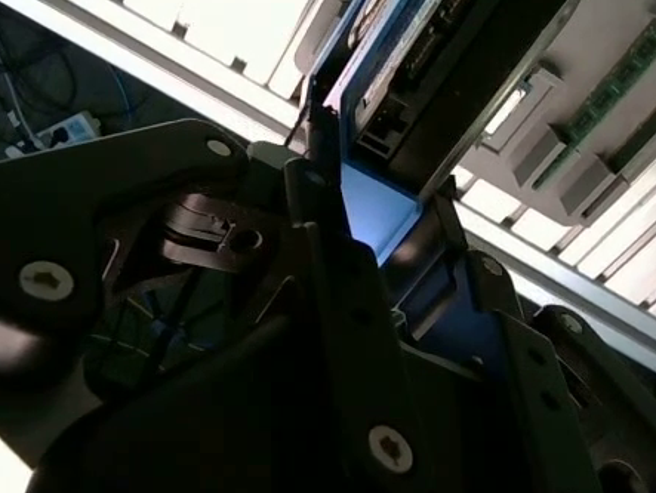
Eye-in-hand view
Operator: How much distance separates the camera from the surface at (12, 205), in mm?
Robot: Close to 75 mm.
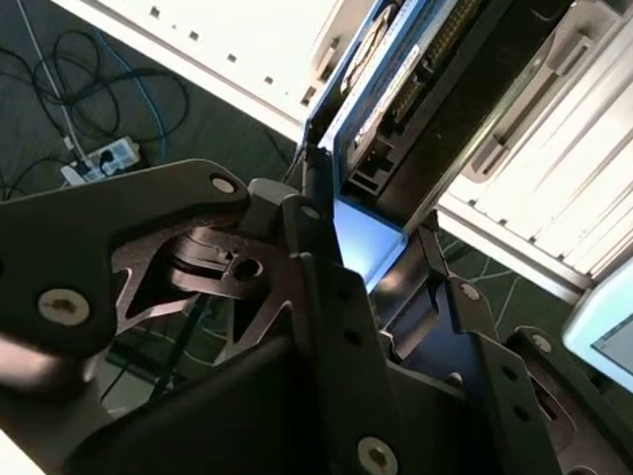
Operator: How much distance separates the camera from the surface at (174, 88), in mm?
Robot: Close to 1345 mm.
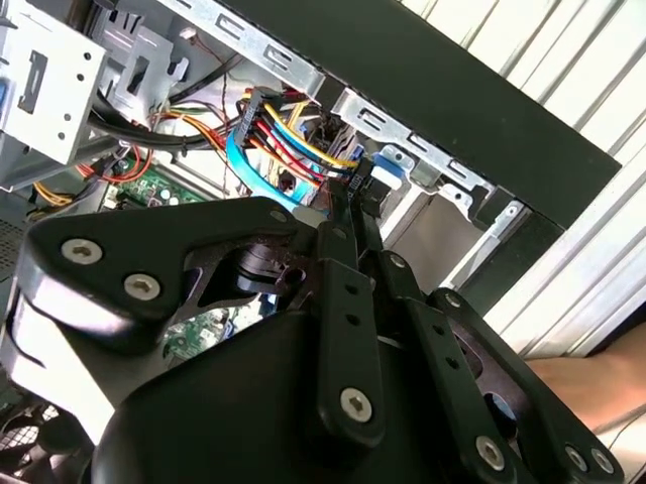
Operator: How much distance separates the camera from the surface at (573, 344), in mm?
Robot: Close to 426 mm.
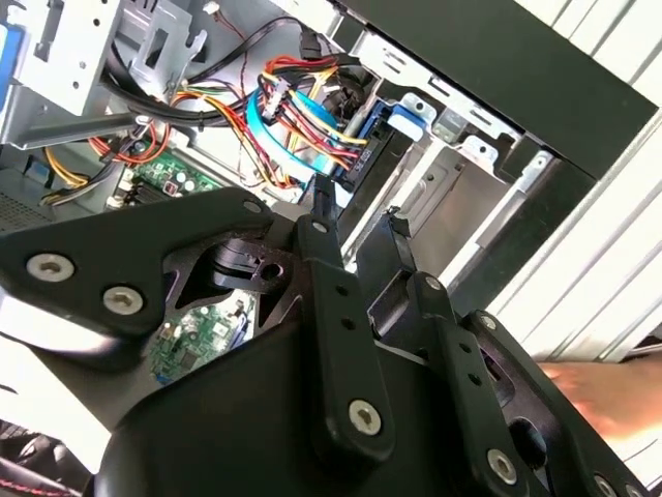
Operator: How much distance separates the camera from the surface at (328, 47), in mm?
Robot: Close to 271 mm.
